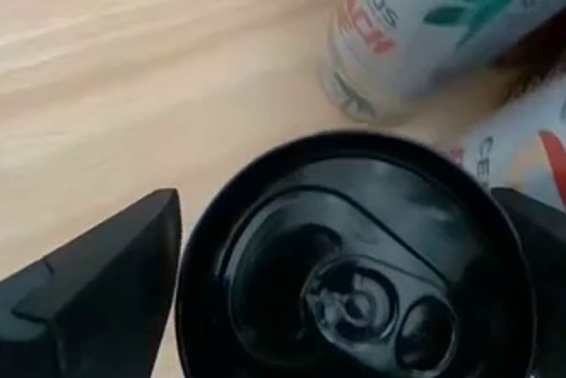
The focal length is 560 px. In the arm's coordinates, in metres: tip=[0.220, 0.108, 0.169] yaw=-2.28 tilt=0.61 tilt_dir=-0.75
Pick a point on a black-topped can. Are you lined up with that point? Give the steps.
Black-topped can: pixel (354, 284)
Spot straight below the gripper: (335, 225)
Gap right in the picture ≈ 0.001 m
Gap up in the picture ≈ -0.011 m
Picture right, in the arm's axes = (cos(yaw), sin(yaw)) = (cos(-2.28), sin(-2.28)) = (-0.651, -0.759)
Picture up, in the arm's axes = (-sin(yaw), cos(yaw)) = (0.759, -0.651)
Move = gap right × picture right + gap up × picture up = 0.001 × (-0.651, -0.759) + (-0.011) × (0.759, -0.651) = (-0.009, 0.006) m
Target = tip + move = (0.220, 0.108) + (-0.009, 0.006) = (0.211, 0.114) m
Distance to move = √((-0.009)² + 0.006²) = 0.011 m
Lined up (within 0.02 m)? 0.011 < 0.02, so yes
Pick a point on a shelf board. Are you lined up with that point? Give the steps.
Shelf board: pixel (47, 62)
Spot straight below the gripper: (335, 225)
Gap right in the picture ≈ -0.111 m
Gap up in the picture ≈ 0.082 m
Picture right, in the arm's axes = (cos(yaw), sin(yaw)) = (cos(-2.28), sin(-2.28)) = (-0.651, -0.759)
Picture up, in the arm's axes = (-sin(yaw), cos(yaw)) = (0.759, -0.651)
Move = gap right × picture right + gap up × picture up = -0.111 × (-0.651, -0.759) + 0.082 × (0.759, -0.651) = (0.134, 0.031) m
Target = tip + move = (0.220, 0.108) + (0.134, 0.031) = (0.354, 0.139) m
Distance to move = √(0.134² + 0.031²) = 0.138 m
Lined up (within 0.02 m)? 0.138 ≥ 0.02, so no
